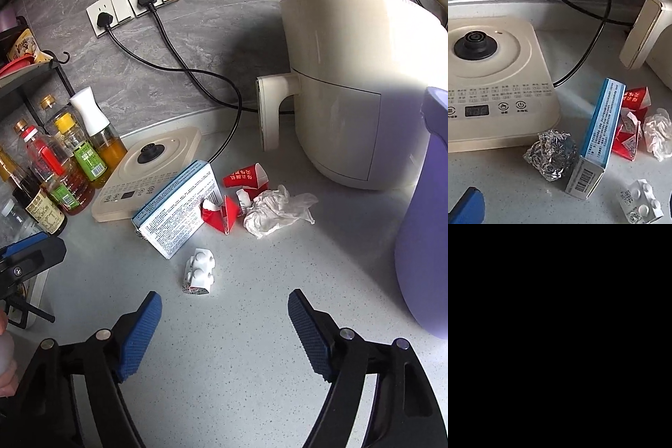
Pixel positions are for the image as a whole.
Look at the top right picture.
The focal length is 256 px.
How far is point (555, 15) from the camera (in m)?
0.40
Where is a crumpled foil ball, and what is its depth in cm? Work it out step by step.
Location: (552, 156)
Edge pixels: (538, 171), (568, 133)
Size in the image = √((568 − 538)² + (171 − 133)²) = 48 px
Actual size ≈ 4.1 cm
Distance = focal length × actual size / size in the image = 256 × 4.1 / 48 = 21.9 cm
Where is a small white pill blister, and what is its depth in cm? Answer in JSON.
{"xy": [640, 204], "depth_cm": 21.9}
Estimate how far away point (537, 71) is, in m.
0.29
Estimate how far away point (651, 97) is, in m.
0.36
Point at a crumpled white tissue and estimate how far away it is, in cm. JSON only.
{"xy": [668, 133], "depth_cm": 29.8}
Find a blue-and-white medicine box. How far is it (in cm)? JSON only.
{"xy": [598, 133], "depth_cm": 20.5}
